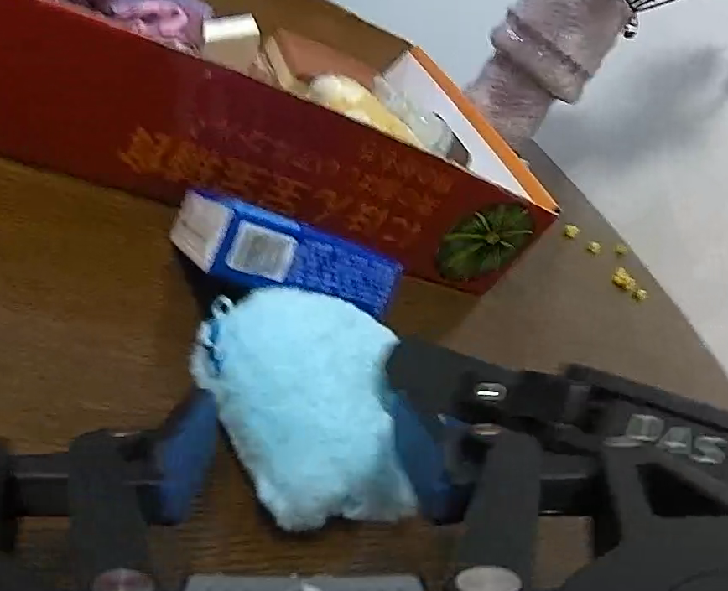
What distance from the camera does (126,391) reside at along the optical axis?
0.178m

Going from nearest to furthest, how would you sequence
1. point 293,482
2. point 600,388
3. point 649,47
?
1. point 600,388
2. point 293,482
3. point 649,47

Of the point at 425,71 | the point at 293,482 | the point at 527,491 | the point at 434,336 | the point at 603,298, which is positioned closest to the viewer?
the point at 527,491

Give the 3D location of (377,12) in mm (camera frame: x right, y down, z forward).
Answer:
(42, -664, 1376)

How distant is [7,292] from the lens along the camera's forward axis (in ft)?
0.569

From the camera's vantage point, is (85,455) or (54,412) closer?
(85,455)

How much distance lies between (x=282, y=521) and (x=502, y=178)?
27.9 centimetres

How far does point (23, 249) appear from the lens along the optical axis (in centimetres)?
19.0

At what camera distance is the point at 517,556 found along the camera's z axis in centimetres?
6.9

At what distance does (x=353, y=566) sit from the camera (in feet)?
0.597

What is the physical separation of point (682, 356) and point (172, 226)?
1.737 feet

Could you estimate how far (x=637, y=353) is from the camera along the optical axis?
0.495 metres

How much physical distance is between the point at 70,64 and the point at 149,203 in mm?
72

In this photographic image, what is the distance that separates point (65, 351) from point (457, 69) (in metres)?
1.107

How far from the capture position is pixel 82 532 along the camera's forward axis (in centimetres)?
6.9

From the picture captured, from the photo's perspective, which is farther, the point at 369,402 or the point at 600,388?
the point at 369,402

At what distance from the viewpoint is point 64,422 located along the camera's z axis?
0.157 m

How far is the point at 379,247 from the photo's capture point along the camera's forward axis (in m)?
0.317

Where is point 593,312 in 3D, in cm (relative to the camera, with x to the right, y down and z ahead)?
(19.0, 1.6, 49.5)

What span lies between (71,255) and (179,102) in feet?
0.231

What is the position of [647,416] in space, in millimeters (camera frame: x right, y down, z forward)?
(68, 29, 137)

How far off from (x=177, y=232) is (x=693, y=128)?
2.498 feet

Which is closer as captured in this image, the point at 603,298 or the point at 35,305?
the point at 35,305
